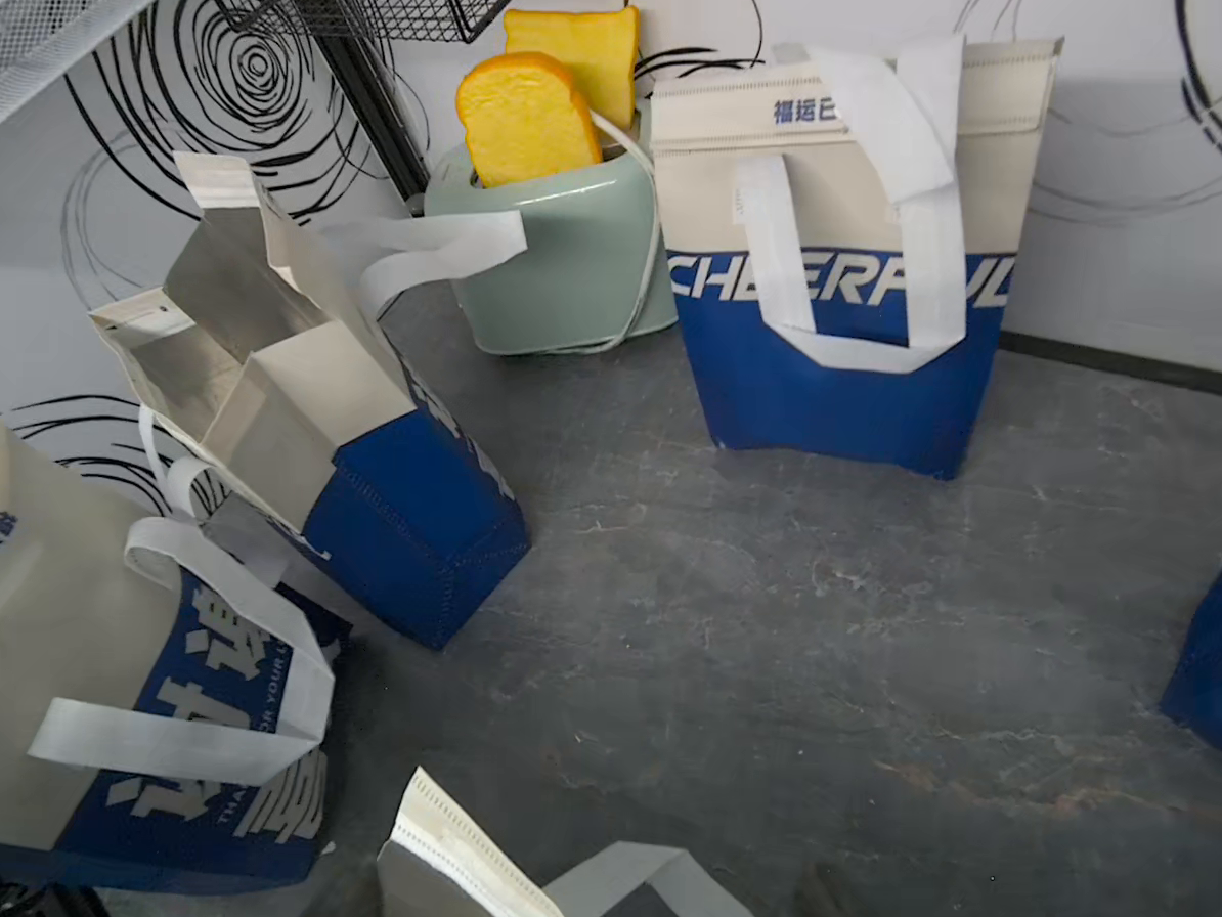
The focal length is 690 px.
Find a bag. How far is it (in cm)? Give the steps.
Location: (827, 169)
Opposite edges: (661, 212), (1013, 261)
Size in the image = sqrt((1013 - 661)^2 + (261 - 212)^2) = 355 px
Physical size: about 19.3 cm
Distance = focal length * physical size / size in the image = 690 * 19.3 / 355 = 37.5 cm
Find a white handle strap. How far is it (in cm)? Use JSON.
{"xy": [97, 736], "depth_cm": 33.5}
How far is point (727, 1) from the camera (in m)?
0.520
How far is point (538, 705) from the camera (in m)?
0.509
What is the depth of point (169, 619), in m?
0.371
